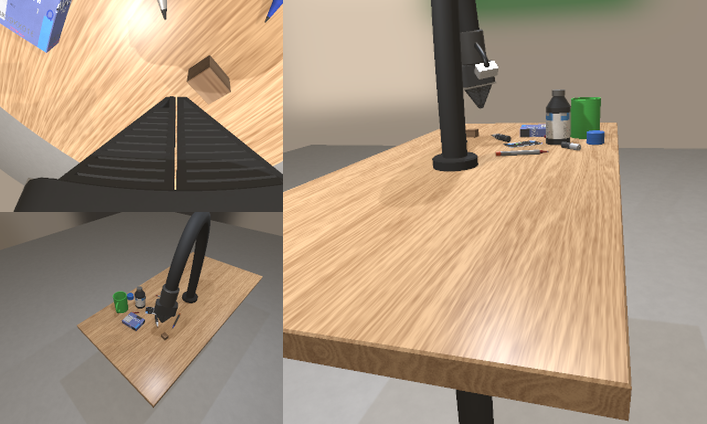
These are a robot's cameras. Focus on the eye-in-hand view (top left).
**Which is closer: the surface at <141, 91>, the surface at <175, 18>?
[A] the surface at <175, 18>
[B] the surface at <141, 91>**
A

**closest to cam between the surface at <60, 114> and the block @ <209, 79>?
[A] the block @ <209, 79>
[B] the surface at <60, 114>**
A

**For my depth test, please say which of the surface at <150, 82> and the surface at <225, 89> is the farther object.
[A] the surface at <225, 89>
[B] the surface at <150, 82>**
B

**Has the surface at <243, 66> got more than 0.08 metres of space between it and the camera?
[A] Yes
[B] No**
A

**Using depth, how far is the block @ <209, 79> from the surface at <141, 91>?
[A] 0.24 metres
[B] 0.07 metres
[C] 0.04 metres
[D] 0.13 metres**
B

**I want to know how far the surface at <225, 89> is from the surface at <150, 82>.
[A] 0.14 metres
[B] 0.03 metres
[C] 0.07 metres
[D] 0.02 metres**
C

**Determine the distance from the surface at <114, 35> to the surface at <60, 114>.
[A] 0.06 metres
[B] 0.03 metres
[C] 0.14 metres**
C

